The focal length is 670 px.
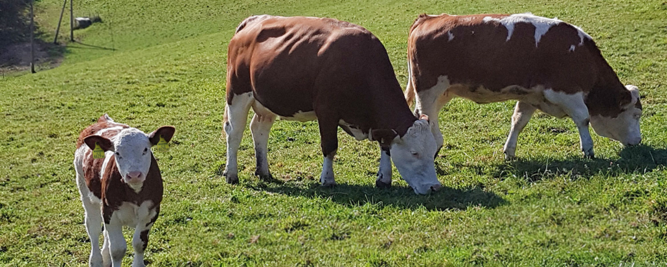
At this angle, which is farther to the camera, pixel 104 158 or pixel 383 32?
pixel 383 32

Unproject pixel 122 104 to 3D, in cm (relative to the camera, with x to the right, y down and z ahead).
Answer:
(-647, -90, 2053)

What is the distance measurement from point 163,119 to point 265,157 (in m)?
7.50

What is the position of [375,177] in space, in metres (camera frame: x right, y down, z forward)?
(0.68, 0.71, 10.74)

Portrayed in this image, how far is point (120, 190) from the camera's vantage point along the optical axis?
6.98m

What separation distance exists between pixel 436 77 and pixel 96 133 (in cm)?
525

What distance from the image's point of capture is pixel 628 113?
1068 centimetres

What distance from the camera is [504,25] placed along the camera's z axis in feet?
33.8

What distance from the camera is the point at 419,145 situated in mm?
9359

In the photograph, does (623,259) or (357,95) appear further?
(357,95)

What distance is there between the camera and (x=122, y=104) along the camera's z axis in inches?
808

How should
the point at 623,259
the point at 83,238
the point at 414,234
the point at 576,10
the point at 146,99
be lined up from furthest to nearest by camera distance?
the point at 576,10 → the point at 146,99 → the point at 83,238 → the point at 414,234 → the point at 623,259

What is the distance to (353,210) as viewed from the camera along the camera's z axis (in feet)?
28.5

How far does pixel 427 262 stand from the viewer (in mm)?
6816

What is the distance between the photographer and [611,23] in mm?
21453

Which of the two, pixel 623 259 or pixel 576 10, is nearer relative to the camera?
pixel 623 259

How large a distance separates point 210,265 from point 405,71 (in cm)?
1268

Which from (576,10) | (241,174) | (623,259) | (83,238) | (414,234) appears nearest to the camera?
(623,259)

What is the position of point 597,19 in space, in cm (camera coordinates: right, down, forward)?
(888, -385, 2259)

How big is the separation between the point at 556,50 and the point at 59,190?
8903mm

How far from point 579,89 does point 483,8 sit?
62.1ft

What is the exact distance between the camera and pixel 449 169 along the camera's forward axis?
1064cm

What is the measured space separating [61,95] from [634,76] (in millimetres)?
17760
